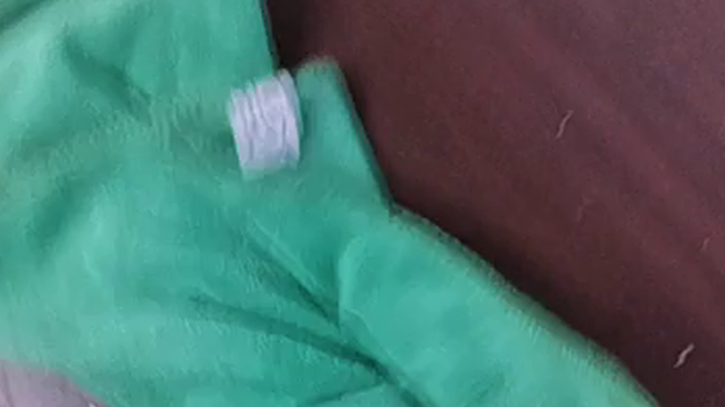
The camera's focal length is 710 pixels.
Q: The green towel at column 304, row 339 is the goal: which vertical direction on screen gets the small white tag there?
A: down
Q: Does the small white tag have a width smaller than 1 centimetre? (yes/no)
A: no
